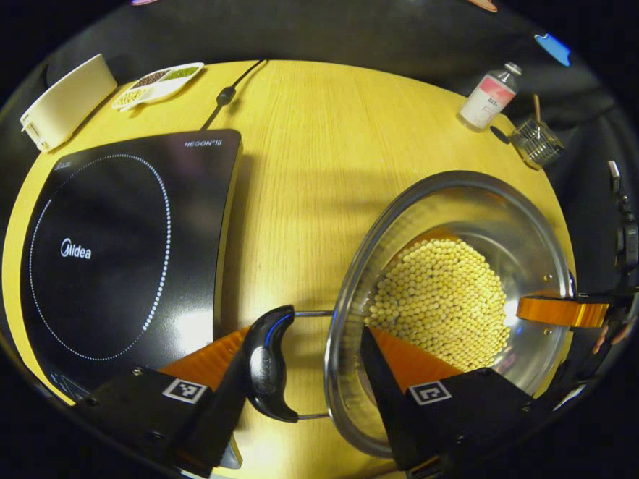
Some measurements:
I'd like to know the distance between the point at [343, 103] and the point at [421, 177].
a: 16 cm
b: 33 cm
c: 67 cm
a
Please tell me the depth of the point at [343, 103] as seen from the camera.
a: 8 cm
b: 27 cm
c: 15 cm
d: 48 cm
b
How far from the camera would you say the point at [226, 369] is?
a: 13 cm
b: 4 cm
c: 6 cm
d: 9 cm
d
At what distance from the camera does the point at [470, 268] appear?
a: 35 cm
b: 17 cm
b
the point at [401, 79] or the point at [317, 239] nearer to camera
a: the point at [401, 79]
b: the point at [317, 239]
b
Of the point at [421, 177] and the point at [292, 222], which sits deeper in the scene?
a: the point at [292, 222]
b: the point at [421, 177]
b
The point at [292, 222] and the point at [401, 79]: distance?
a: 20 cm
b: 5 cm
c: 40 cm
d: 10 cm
c
